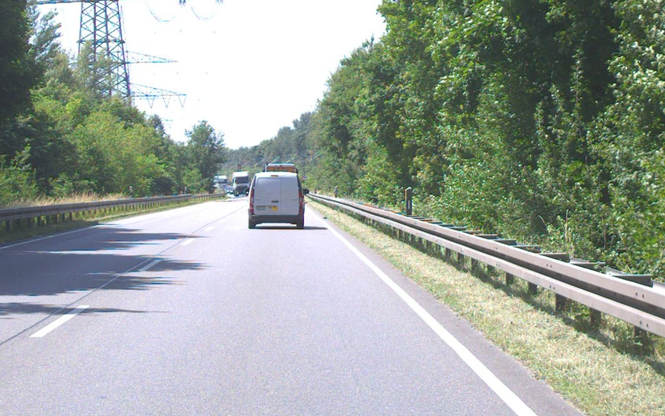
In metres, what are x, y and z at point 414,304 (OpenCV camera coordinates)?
(0.97, 1.14, 21.02)

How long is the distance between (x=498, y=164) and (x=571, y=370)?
3325cm

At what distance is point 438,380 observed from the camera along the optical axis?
13.2 meters

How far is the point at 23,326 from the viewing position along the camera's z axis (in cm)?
1767

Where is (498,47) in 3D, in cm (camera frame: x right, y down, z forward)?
(331, -318, 3508)

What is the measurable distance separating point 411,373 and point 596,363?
4.70 feet

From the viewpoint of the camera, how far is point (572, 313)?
17732mm

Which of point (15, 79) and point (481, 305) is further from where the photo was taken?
point (15, 79)

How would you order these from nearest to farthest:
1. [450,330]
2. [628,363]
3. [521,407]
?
[521,407] < [628,363] < [450,330]

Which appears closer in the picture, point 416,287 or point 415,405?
point 415,405

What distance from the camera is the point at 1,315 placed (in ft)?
63.0

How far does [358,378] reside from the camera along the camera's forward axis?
13421 mm

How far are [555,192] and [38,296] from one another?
58.8 ft

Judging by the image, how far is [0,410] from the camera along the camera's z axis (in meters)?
11.4

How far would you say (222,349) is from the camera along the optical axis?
15.5 metres

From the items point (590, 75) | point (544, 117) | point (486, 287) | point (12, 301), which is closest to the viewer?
point (12, 301)

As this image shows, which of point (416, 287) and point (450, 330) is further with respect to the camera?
point (416, 287)

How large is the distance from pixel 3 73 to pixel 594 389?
3661cm

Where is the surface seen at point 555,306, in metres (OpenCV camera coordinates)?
(2.30, 1.01, 18.23)

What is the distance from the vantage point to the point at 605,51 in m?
33.4

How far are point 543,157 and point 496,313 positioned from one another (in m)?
21.3

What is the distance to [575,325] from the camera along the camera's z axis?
16.3 meters

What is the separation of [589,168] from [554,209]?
3818 mm
